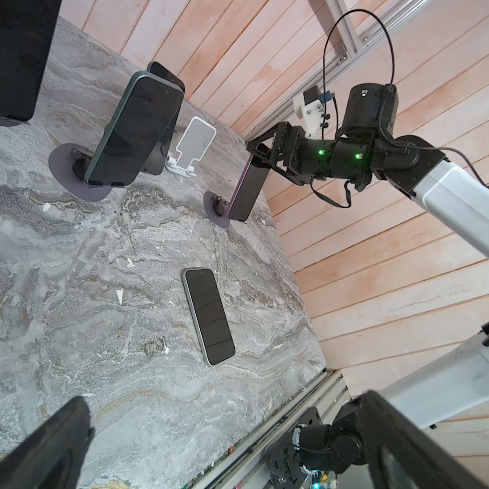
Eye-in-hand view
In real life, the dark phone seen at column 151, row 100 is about 14.7 centimeters long.
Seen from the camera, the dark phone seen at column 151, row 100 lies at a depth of 29.6 centimeters.
